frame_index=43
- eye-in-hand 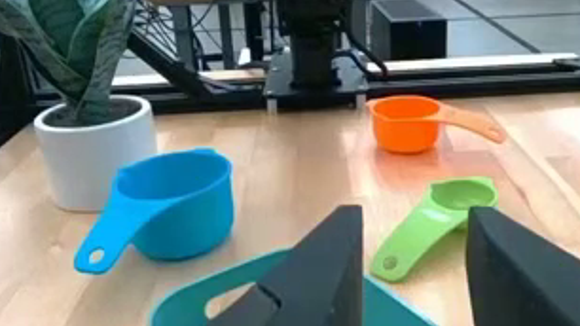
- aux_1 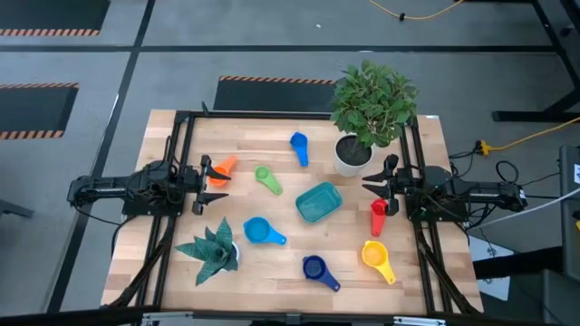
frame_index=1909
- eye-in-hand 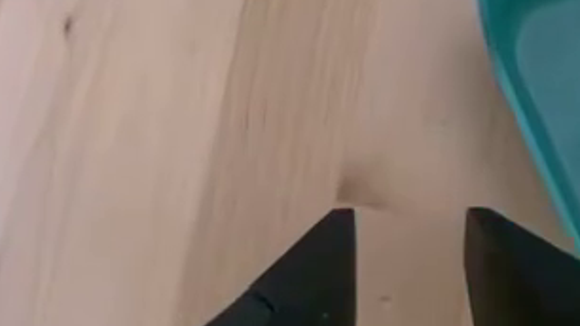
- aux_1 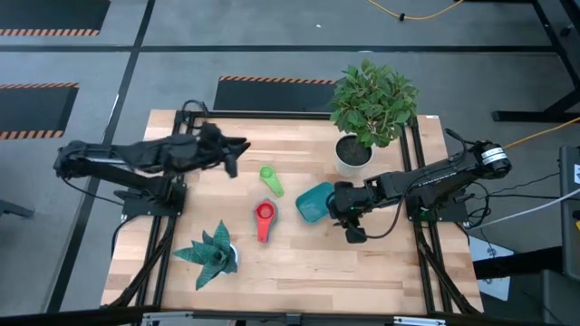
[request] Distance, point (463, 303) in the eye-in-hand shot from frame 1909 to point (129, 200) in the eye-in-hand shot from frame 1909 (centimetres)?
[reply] 11.4
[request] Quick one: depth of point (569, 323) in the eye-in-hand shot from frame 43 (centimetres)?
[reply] 6.4
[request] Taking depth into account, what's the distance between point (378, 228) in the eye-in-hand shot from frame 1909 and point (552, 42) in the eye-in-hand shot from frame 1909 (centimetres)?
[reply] 8.4
